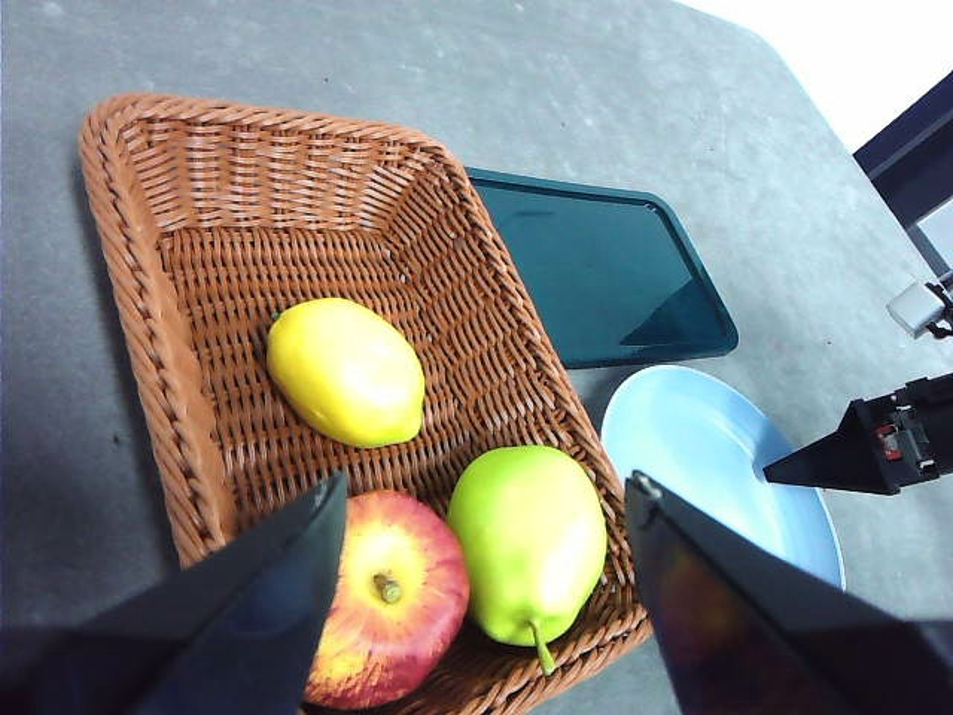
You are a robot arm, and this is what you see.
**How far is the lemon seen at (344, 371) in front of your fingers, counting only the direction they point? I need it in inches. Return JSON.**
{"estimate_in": 6.3}

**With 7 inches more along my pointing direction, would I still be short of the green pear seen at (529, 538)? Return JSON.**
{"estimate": false}

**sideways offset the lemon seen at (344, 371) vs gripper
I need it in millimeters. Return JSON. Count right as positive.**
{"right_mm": -61}

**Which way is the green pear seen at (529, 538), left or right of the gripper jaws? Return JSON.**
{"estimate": "right"}

